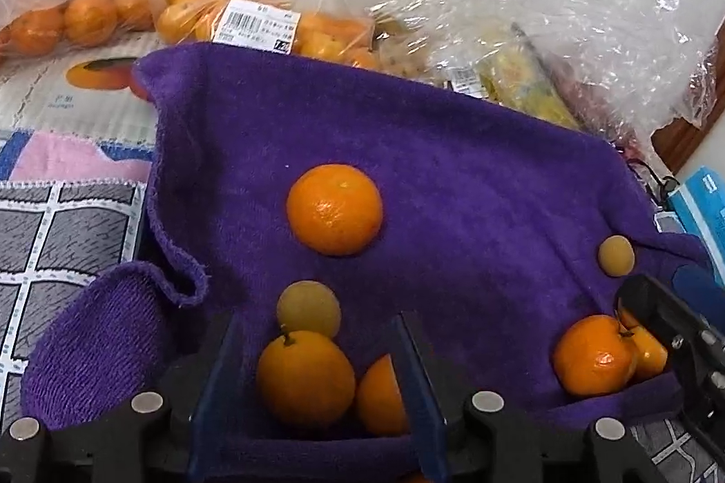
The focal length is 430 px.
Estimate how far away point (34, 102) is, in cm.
20.3
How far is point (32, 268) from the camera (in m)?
0.141
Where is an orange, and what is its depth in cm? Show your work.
Position in the image: (333, 209)
Edge pixels: (286, 210), (382, 210)
Span in the image = 382 − 286 = 96 px
Physical span ≈ 4.1 cm
Distance from the camera = focal length × physical span ÷ span in the image = 430 × 4.1 ÷ 96 = 18.4 cm
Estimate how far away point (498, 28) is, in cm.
29.7
